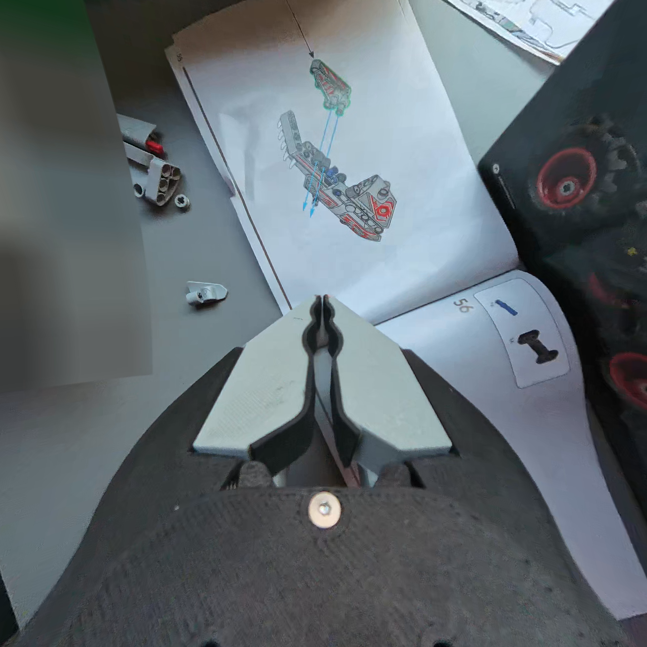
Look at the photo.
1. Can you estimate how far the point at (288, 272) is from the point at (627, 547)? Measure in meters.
approx. 0.231 meters
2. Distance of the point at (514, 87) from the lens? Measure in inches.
approx. 5.7 inches
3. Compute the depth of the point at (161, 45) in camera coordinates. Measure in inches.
approx. 6.4 inches
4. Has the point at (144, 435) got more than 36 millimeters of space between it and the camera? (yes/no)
yes
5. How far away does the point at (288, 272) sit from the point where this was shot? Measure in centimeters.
approx. 15.4 centimeters
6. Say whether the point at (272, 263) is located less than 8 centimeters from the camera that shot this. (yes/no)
no
